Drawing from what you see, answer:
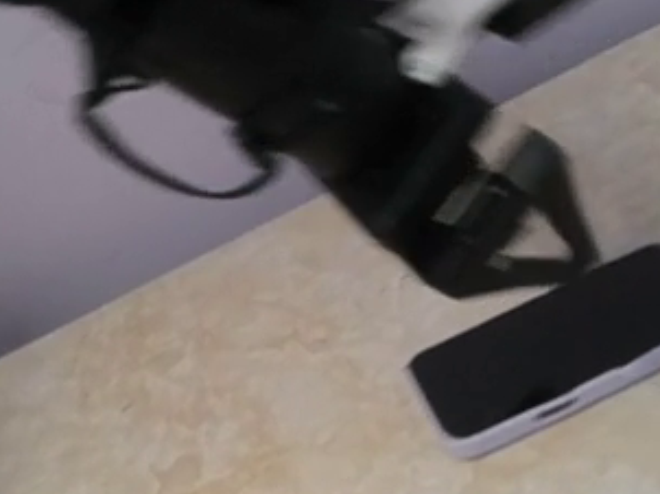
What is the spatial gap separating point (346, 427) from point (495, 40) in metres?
0.345

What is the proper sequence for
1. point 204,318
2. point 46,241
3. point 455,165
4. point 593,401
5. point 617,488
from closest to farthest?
point 455,165
point 617,488
point 593,401
point 204,318
point 46,241

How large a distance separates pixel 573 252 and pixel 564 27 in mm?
402

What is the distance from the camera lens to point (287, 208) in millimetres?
783

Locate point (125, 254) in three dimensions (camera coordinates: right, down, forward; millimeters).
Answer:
(-140, 6, 757)

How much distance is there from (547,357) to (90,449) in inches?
9.94

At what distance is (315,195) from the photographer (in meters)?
0.784

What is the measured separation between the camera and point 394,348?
0.581m

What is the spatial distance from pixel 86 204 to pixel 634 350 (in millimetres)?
385

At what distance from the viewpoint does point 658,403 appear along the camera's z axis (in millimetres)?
491

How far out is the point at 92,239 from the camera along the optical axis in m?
0.743

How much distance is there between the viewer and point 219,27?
0.360 m

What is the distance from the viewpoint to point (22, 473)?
599mm

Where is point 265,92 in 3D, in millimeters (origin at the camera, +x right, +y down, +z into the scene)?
(-22, -53, 379)

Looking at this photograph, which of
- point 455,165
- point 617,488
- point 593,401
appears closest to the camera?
point 455,165

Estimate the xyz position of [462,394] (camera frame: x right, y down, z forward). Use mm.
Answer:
(62, 69, 518)

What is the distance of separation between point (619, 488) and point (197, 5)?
10.48 inches

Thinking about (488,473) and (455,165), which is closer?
(455,165)

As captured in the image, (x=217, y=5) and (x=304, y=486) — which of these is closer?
(x=217, y=5)

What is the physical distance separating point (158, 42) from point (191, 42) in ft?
0.035

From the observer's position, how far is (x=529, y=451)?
494 mm

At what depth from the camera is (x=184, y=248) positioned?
0.770m

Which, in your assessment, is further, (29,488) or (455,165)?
(29,488)
